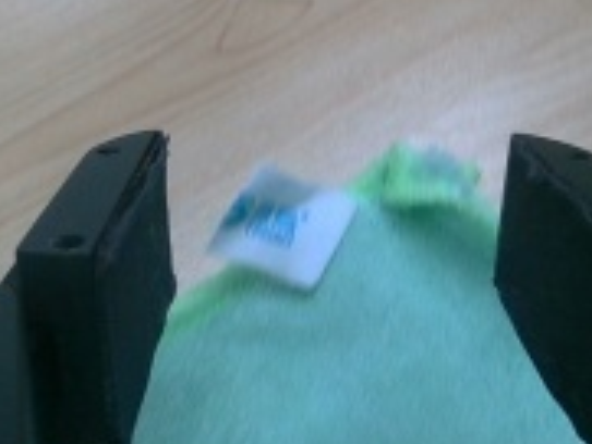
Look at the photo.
How far is the surface at (x=191, y=321) from where the picture was taken? Round it. Reply in plain English.
From where the picture was taken, the surface at (x=191, y=321) is about 6 inches away.
Tell me the distance from the viewpoint to the surface at (x=224, y=236). Round it. Reply in plain English.
In this image, the depth of the surface at (x=224, y=236) is roughly 7 inches.
How far off is the surface at (x=44, y=171) from the surface at (x=224, y=236)? Round it. Reply in plain English.
The direct distance between the surface at (x=224, y=236) and the surface at (x=44, y=171) works out to 2 inches.
Need depth of the surface at (x=371, y=226) from the camera. Round it. Reply in plain English.
Measured from the camera, the surface at (x=371, y=226) is 7 inches away.
How long would a straight line from the surface at (x=371, y=226) to the surface at (x=400, y=318) be? Round it. Reply in plain English.
The Euclidean distance from the surface at (x=371, y=226) to the surface at (x=400, y=318) measures 1 inch.
